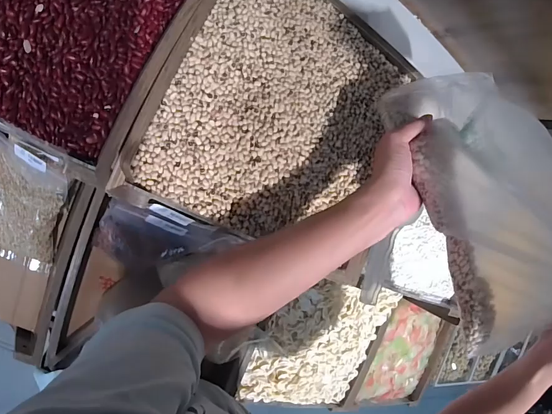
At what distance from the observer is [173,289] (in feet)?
1.181

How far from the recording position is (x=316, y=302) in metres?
0.698

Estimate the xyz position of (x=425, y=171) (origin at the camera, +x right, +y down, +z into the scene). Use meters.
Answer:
(0.161, -0.038, 0.390)

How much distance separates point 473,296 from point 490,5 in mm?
511

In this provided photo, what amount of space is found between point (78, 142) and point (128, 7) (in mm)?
149

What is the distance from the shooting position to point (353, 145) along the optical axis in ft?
1.667

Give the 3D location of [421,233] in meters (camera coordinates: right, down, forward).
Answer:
(0.242, 0.048, 0.605)

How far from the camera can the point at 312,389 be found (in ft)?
2.422

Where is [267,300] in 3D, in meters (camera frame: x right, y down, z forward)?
(-0.009, 0.094, 0.376)

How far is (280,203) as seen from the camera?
0.459m

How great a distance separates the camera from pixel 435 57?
0.598 m

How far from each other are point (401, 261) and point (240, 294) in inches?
13.49

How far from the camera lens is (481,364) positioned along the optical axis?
4.219ft

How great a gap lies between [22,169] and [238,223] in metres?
0.319

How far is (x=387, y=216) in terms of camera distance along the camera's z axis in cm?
38.3

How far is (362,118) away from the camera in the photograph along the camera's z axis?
0.504 meters
